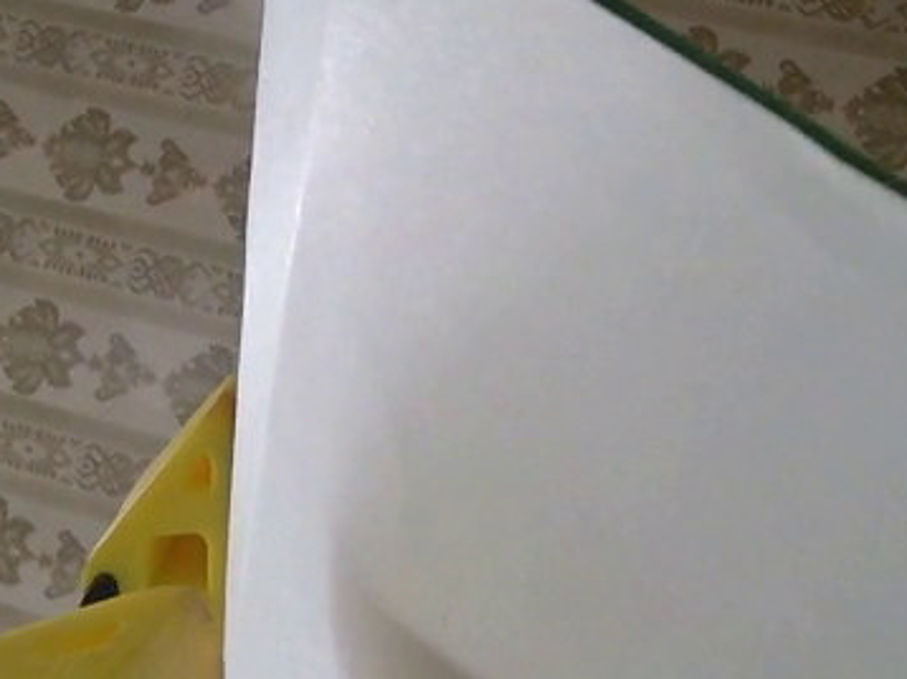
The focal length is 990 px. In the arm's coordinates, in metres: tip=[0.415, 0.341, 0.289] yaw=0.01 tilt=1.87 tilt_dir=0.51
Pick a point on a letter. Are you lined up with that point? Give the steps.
Letter: pixel (723, 409)
Where the gripper would land if it went straight down: (653, 670)
Offset right in the picture ≈ 0.018 m
Offset up in the picture ≈ -0.019 m, ignoring height (the point only appears above the landing spot because of the viewpoint)
Picture right, in the arm's axes = (cos(yaw), sin(yaw)) = (cos(0.01), sin(0.01)) = (1.000, 0.010)
Picture up, in the arm's axes = (-sin(yaw), cos(yaw)) = (-0.010, 1.000)
Move = offset right × picture right + offset up × picture up = 0.018 × (1.000, 0.010) + (-0.019) × (-0.010, 1.000) = (0.018, -0.019) m
Goal = tip + move = (0.415, 0.341) + (0.018, -0.019) = (0.433, 0.322) m
Distance to move = √(0.018² + (-0.019)²) = 0.026 m
Lined up (within 0.02 m)? 0.026 ≥ 0.02, so no
